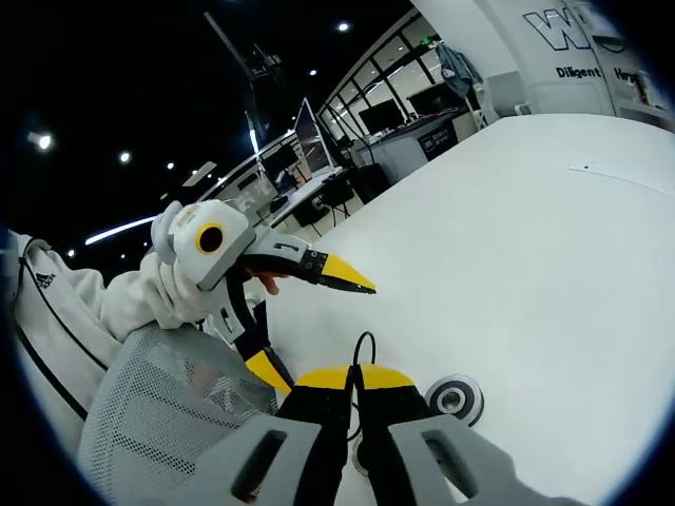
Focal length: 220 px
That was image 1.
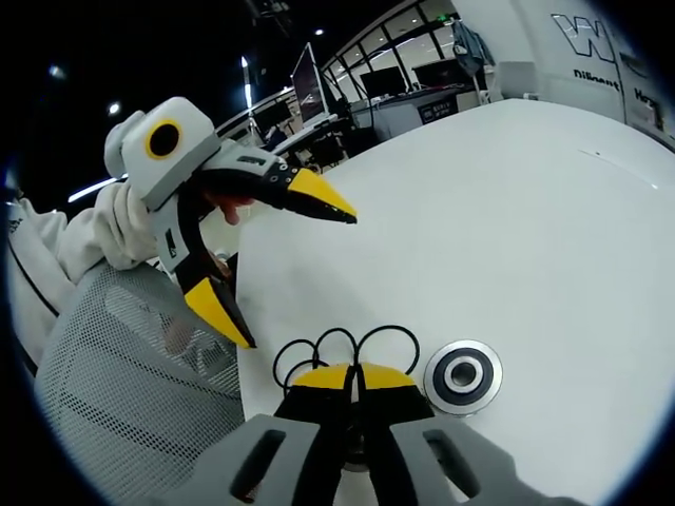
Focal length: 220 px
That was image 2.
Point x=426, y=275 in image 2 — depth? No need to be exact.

17cm

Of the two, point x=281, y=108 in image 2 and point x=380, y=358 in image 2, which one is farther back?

point x=281, y=108 in image 2

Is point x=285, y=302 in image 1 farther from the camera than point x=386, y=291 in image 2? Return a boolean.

true

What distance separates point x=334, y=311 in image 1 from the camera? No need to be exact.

30cm

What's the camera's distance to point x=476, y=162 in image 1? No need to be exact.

43cm

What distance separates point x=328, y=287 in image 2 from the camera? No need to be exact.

21cm

